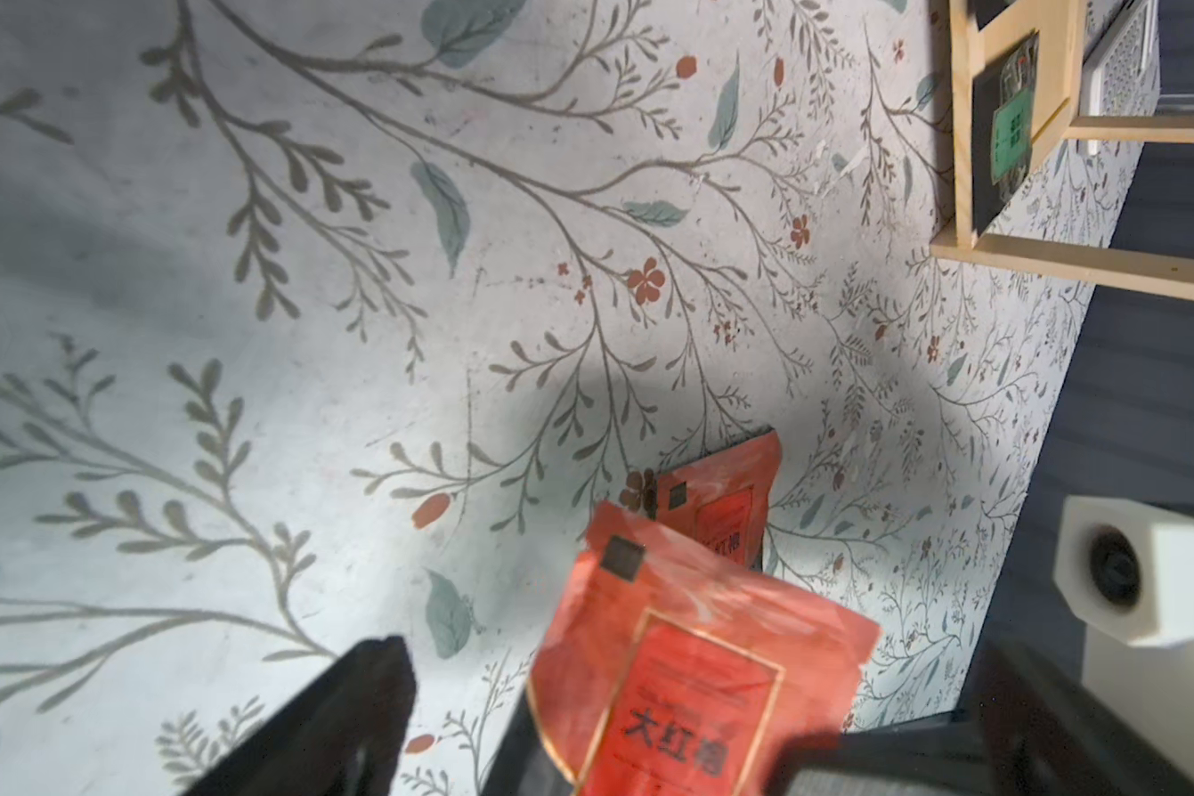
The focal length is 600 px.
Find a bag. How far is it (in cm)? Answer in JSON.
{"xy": [695, 665], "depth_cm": 14.9}
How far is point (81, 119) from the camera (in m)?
0.10
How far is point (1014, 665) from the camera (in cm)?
8.6
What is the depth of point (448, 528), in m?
0.17
